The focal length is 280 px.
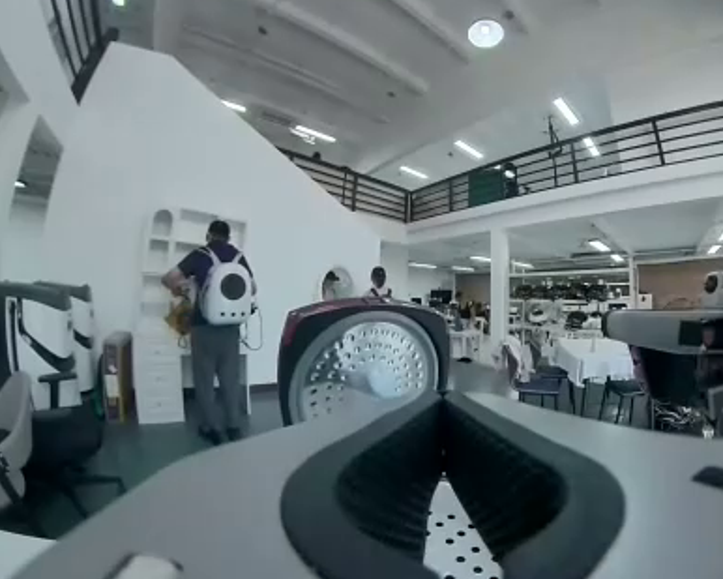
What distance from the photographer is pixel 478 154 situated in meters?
6.833

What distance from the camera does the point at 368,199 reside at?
5.855m

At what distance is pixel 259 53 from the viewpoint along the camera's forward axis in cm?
470.5

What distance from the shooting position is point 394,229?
5.988 meters

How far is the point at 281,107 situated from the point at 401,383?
7903 millimetres

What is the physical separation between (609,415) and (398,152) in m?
7.094

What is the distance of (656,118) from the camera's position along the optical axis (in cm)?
197.8

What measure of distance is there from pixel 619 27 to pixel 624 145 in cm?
222.6

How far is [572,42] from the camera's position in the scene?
281.7cm

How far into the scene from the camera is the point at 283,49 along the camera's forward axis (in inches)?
183.04

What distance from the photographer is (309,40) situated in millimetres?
4409

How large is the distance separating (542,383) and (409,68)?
21.273 ft

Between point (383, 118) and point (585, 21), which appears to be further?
point (383, 118)

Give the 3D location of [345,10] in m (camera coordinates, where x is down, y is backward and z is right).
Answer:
(-4.958, -3.776, -0.612)

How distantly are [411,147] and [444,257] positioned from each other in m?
3.023

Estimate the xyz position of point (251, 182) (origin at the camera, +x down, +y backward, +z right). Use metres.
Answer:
(-1.164, -3.083, -1.277)

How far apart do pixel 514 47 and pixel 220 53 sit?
19.764 ft

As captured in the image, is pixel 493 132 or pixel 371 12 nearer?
pixel 371 12

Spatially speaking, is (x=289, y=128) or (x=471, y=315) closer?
(x=471, y=315)

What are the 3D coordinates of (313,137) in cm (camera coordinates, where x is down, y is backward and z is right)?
(-420.0, -742.1, -150.1)

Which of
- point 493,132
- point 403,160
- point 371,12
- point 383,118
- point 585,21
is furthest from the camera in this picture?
point 403,160

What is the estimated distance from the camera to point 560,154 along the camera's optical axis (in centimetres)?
342.0

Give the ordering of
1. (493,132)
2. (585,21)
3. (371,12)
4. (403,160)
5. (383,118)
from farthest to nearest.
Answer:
(403,160) > (383,118) > (493,132) > (371,12) > (585,21)
